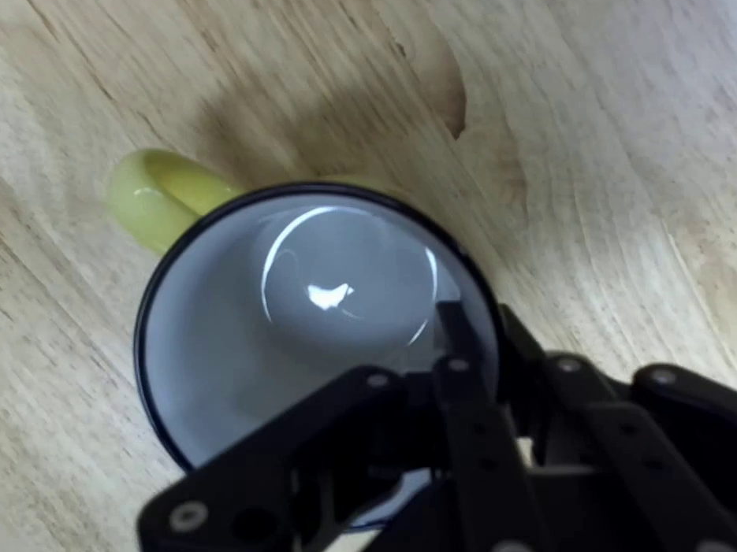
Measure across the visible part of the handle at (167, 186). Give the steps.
True size ≈ 3.2 cm
Edges: (120, 223), (197, 164)
Size in pixels = √((197 − 120)² + (223 − 164)²) = 97 px
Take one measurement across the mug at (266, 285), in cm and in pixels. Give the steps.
True size ≈ 8.9 cm
Edges: (138, 317), (451, 239)
Size in pixels = √((451 − 138)² + (317 − 239)²) = 323 px
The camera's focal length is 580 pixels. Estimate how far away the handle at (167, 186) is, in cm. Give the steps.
Distance = focal length × true size / size in pixels = 580 × 3.2 / 97 = 19.1 cm
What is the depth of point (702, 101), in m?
0.209
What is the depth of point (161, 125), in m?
0.216
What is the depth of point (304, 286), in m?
0.208
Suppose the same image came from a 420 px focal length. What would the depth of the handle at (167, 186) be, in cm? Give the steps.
Distance = focal length × true size / size in pixels = 420 × 3.2 / 97 = 13.9 cm
